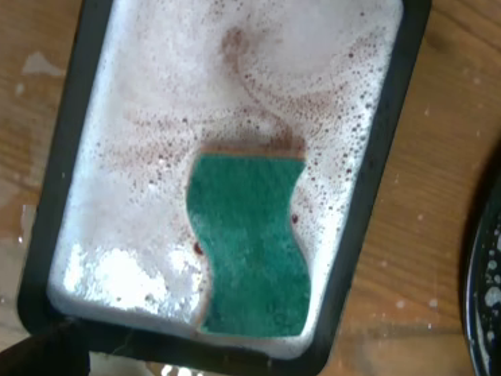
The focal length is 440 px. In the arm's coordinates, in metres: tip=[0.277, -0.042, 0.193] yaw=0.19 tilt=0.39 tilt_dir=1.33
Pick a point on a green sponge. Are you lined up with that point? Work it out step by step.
Green sponge: at (240, 188)
Where the gripper would land: (238, 212)
Offset right in the image ≈ 0.001 m
Offset up in the image ≈ 0.015 m
Image right, in the arm's axes = (cos(yaw), sin(yaw)) = (cos(0.19), sin(0.19)) = (0.982, 0.189)
Image up, in the arm's axes = (-sin(yaw), cos(yaw)) = (-0.189, 0.982)
Move = offset right × image right + offset up × image up = 0.001 × (0.982, 0.189) + 0.015 × (-0.189, 0.982) = (-0.002, 0.015) m
Goal = tip + move = (0.277, -0.042) + (-0.002, 0.015) = (0.275, -0.027) m
Distance to move = √((-0.002)² + 0.015²) = 0.015 m
Lined up (within 0.02 m)? 0.015 < 0.02, so yes
